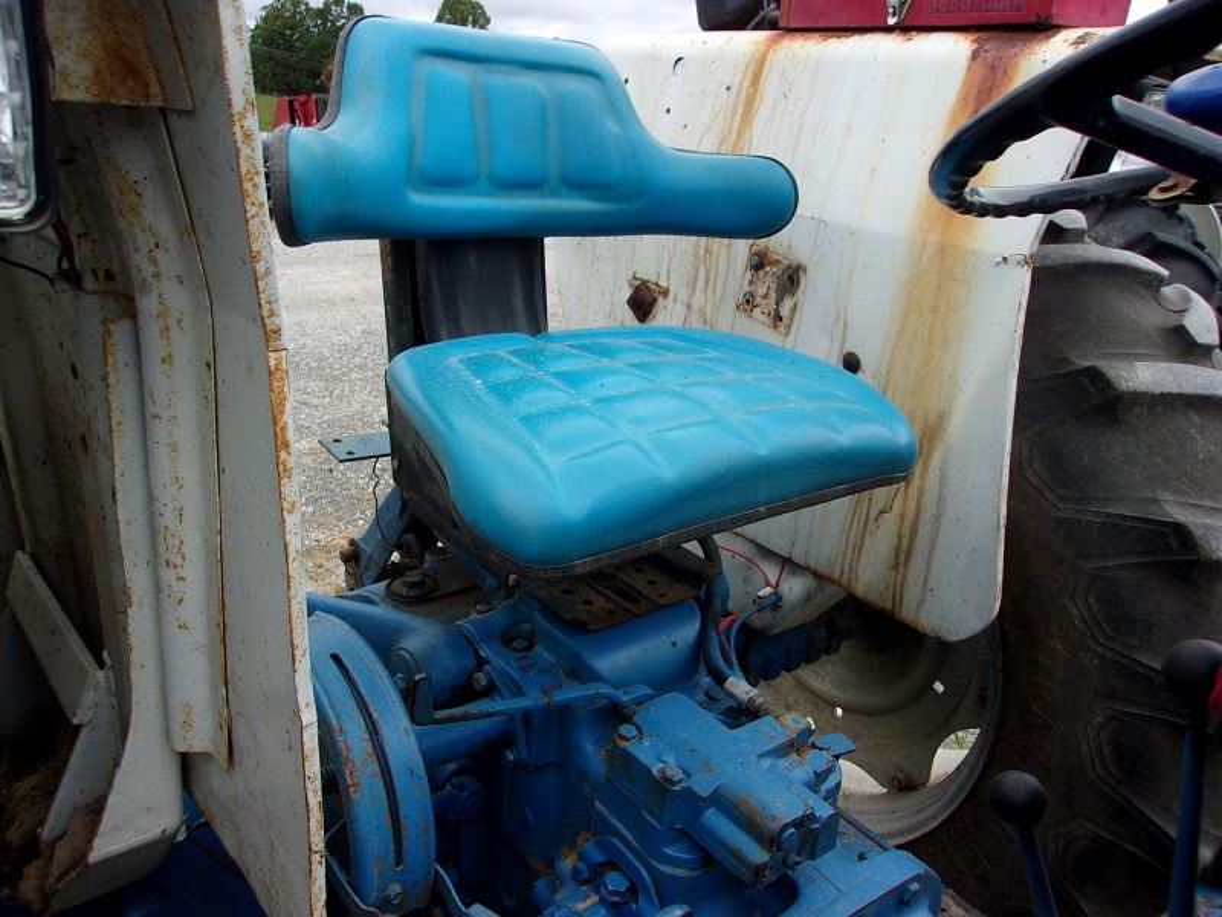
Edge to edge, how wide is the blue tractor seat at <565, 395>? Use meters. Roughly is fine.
0.5
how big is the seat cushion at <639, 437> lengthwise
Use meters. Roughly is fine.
0.5
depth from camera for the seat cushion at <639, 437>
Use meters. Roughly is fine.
1.2
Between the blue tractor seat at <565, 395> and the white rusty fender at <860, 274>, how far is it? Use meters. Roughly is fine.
0.4
